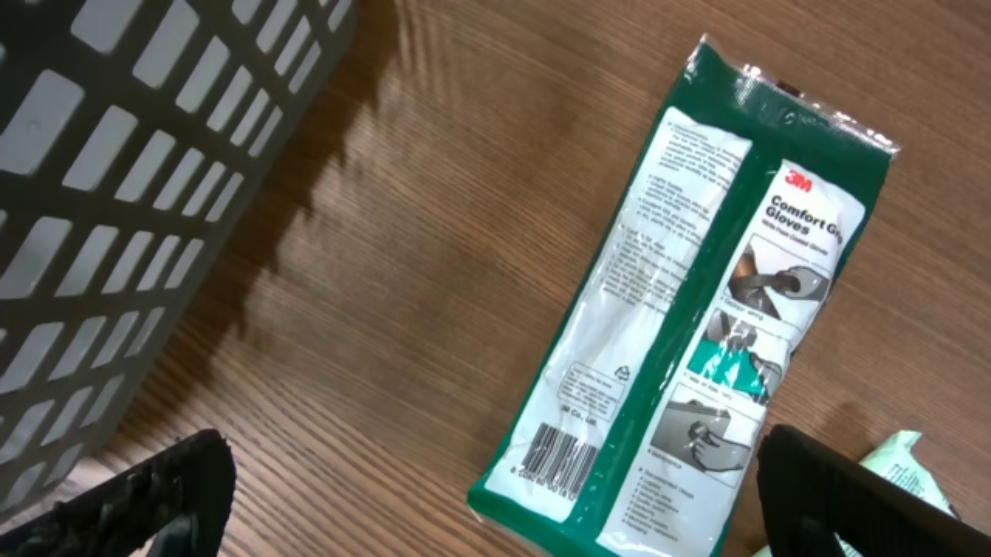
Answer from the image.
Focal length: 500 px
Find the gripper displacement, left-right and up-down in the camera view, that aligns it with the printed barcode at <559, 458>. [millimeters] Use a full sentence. The sideways and vertical offset from the gripper's axis to the printed barcode at <559, 458> is 34mm right and 133mm down.
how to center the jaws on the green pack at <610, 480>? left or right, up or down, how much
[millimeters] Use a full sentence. Depth aside, aligning with the green pack at <610, 480> needs a move of 62mm right and 145mm down.
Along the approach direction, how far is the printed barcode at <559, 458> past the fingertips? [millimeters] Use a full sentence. Only counting the approach direction, the printed barcode at <559, 458> is forward of the fingertip plane by 129mm.
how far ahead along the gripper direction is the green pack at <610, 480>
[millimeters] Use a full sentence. In the gripper's forward direction, the gap from the tips to the green pack at <610, 480> measures 125mm.
